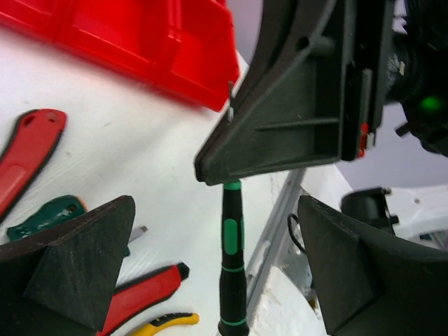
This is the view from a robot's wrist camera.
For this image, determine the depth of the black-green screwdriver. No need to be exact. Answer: Around 15 centimeters.
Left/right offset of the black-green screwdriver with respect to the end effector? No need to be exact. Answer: That's 1 centimeter right.
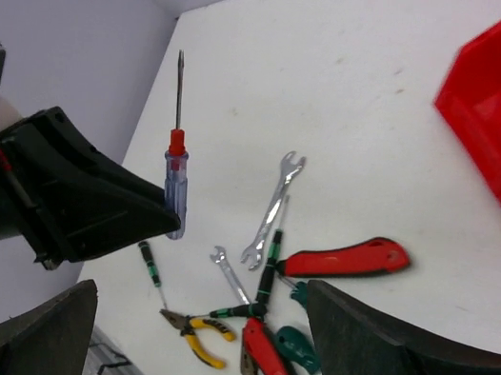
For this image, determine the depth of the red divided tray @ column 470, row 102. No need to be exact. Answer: Around 35 centimeters.
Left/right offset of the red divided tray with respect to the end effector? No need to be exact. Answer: That's 26 centimeters right.
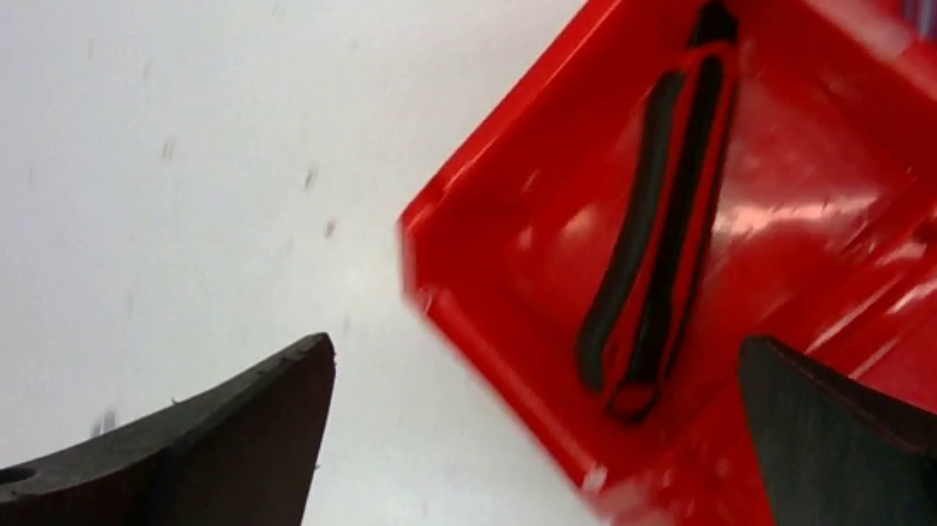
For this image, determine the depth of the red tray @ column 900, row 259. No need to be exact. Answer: Around 19 centimeters.
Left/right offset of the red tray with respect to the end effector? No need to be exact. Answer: That's 10 centimeters right.
